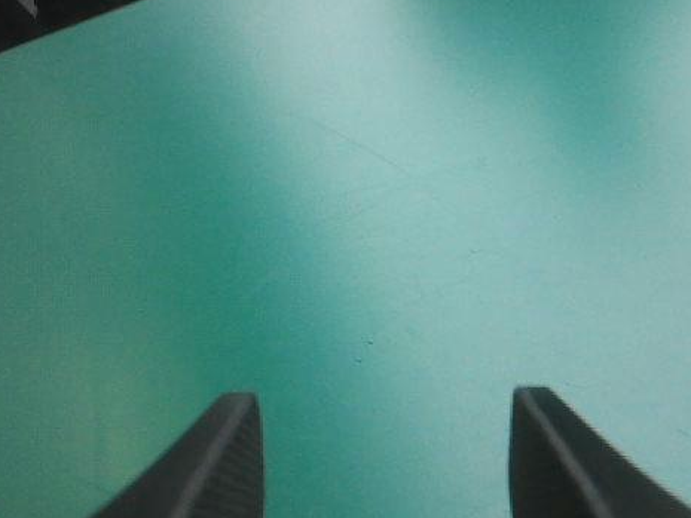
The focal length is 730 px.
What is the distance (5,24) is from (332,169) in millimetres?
1257

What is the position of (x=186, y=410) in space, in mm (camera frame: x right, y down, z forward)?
(-95, 91, 446)

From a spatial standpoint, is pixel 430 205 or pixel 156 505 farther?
pixel 430 205

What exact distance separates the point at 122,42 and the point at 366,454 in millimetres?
455

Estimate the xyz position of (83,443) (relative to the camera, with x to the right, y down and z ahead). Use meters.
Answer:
(-0.155, 0.110, 0.450)

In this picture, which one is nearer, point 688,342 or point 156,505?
point 156,505

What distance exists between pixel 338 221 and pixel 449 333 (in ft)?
0.39

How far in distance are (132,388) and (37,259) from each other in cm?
14.5

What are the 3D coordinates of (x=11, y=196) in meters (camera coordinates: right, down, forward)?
(-0.259, -0.049, 0.589)

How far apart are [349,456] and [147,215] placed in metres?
0.25

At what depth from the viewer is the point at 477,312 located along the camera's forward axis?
17.27 inches

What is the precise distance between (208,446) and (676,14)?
1.823 ft

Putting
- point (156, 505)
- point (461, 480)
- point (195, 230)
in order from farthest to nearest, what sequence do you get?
point (195, 230) > point (461, 480) > point (156, 505)

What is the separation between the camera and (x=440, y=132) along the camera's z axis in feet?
1.73

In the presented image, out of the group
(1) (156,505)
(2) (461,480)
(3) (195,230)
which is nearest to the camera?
(1) (156,505)

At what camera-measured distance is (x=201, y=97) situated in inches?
23.90

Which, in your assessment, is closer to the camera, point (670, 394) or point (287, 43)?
point (670, 394)

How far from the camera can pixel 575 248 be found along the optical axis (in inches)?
17.61

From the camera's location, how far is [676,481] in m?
0.36

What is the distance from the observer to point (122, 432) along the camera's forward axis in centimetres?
44.8

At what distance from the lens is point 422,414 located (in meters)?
0.41

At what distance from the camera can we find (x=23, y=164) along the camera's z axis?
60.7cm

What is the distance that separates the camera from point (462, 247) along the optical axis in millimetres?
467
